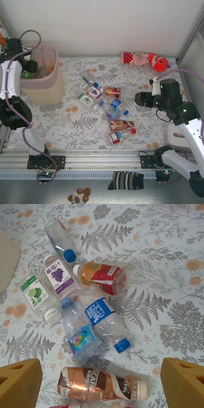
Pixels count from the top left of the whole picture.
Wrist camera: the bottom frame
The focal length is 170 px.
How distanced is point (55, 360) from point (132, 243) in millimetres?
354

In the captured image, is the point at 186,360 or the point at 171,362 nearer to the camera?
the point at 171,362

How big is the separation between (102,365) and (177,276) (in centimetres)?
25.5

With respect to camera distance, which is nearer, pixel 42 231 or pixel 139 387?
pixel 139 387

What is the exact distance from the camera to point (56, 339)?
41.4 cm

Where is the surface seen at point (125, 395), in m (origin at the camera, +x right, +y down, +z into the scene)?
(0.042, 0.158, 0.294)

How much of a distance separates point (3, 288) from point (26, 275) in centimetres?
8.6

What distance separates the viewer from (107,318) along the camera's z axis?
335mm

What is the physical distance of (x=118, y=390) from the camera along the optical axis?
0.296 meters

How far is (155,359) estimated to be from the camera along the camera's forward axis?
33.0 centimetres

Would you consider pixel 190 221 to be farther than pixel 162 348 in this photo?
Yes

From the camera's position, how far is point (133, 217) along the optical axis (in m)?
0.465

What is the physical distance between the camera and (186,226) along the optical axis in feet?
1.327

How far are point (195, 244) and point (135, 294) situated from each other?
0.586 ft

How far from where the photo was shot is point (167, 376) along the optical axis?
87mm

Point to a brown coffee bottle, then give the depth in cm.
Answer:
(102,384), 29.6 cm

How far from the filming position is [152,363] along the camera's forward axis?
33.0 centimetres

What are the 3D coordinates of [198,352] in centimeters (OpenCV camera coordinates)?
(17.9, 8.7, 31.1)
